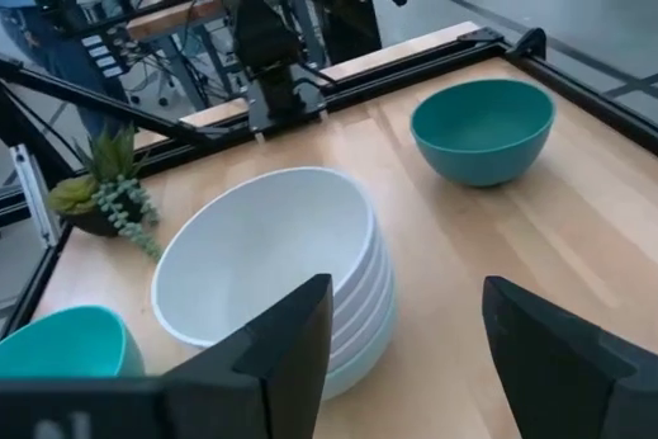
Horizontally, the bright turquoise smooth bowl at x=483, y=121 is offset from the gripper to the right.
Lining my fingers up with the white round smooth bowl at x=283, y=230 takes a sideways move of 0.082 m left.
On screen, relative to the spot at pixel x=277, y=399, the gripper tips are higher.
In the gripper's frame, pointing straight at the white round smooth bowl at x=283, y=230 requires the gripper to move down.
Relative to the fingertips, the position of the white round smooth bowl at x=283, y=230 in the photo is higher.
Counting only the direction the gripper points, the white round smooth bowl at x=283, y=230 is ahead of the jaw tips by 0.201 m.
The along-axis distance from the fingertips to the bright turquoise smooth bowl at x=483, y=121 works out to 0.423 m.
